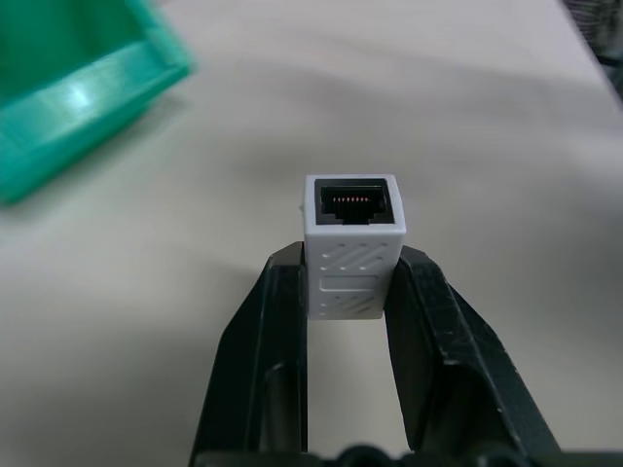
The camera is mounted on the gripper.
**Question:** I'm trying to figure out if the spot at (174, 129) or the spot at (51, 161) is closer to the camera. Which?
**Answer:** spot at (51, 161)

**Question:** Find the distance between the spot at (44, 171) and the camera. I need it in m. Just the number.
**Answer:** 0.144

**Question:** please estimate depth for the spot at (254, 307)
I need it in m. Just the number.
**Answer:** 0.070

**Question:** ok so the spot at (111, 117) and the spot at (336, 318), which one is further away from the camera in this shot
**Answer:** spot at (111, 117)

**Question:** How far from the camera would you say the spot at (162, 82) is? I need it in m. Just the number.
**Answer:** 0.181

